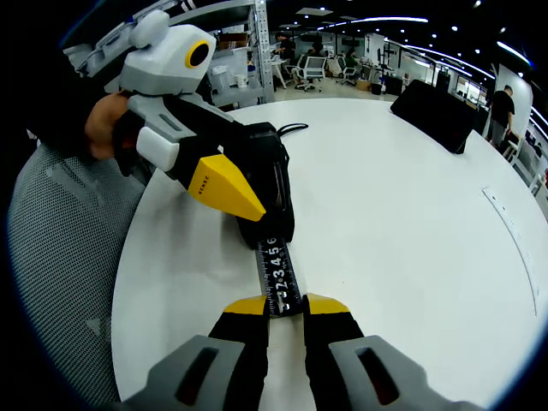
How much farther the surface at (300, 63) is than the surface at (142, 259) from the camera: 279.3 centimeters.
Along the camera's viewing axis, the surface at (212, 289) is 13.2 centimeters out.
Measured in 3D, the distance from the surface at (300, 63) to the surface at (271, 322) is 432.0 centimeters.
The surface at (267, 110) appears at a camera distance of 39.8 centimeters.
